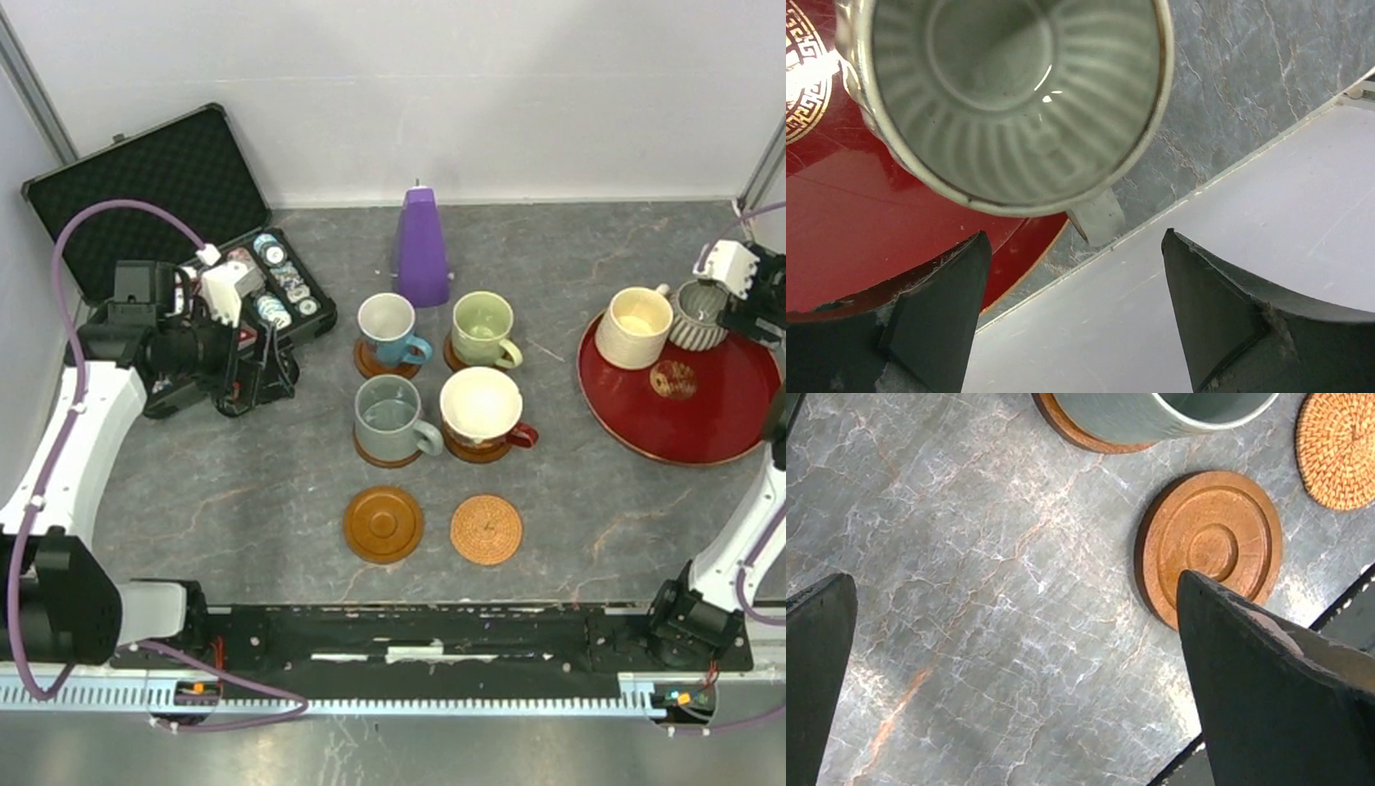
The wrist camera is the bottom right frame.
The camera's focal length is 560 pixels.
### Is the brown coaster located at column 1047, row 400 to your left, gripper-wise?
no

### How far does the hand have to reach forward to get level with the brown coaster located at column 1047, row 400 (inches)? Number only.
6.5

